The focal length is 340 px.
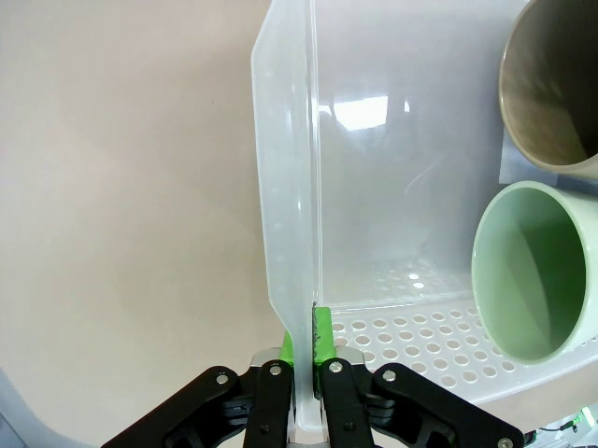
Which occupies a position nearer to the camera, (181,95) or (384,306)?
(181,95)

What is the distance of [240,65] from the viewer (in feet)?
0.537

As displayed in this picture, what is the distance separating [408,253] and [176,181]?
5.87 inches

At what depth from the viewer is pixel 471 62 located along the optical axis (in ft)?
0.546

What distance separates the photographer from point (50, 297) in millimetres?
232

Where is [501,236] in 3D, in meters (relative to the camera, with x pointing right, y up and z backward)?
(0.122, -0.005, -0.180)

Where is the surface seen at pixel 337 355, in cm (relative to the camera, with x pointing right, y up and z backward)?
(1.3, -4.3, -10.9)

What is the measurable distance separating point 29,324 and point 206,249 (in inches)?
8.91

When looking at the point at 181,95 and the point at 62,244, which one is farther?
the point at 62,244

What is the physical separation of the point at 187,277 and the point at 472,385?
18.6 cm

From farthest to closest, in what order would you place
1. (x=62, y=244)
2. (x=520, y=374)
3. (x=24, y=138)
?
(x=62, y=244), (x=24, y=138), (x=520, y=374)

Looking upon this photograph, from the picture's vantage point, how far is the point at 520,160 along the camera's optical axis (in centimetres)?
18.7

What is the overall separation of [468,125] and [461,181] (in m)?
0.035

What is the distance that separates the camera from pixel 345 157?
18.6 centimetres

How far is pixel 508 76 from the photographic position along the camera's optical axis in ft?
0.514

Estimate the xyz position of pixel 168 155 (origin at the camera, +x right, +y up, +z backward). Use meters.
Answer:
(-0.076, 0.043, -0.185)

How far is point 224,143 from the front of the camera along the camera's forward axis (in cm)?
18.1

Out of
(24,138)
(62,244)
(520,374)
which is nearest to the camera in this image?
(520,374)

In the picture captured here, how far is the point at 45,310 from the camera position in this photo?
0.238m

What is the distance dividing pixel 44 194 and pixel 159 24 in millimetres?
146

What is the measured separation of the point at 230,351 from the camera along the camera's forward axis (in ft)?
0.775

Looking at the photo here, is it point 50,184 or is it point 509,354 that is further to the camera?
point 50,184

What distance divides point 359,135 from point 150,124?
0.394 ft
